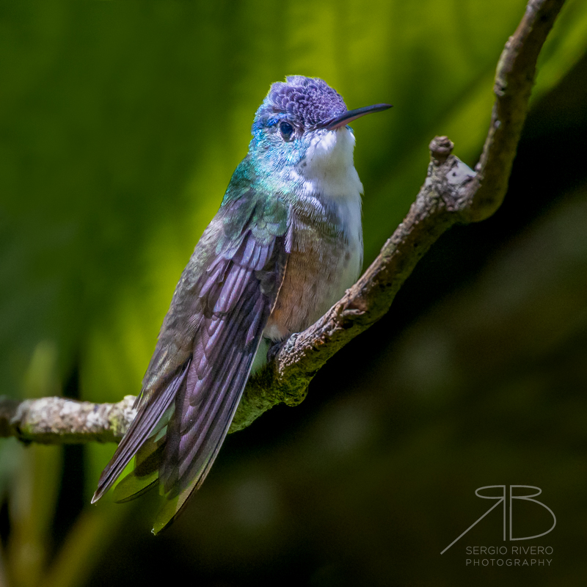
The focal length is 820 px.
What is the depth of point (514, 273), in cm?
14.3
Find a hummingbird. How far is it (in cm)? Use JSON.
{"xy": [246, 288], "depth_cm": 12.6}
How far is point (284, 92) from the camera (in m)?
0.134
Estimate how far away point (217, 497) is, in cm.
16.0
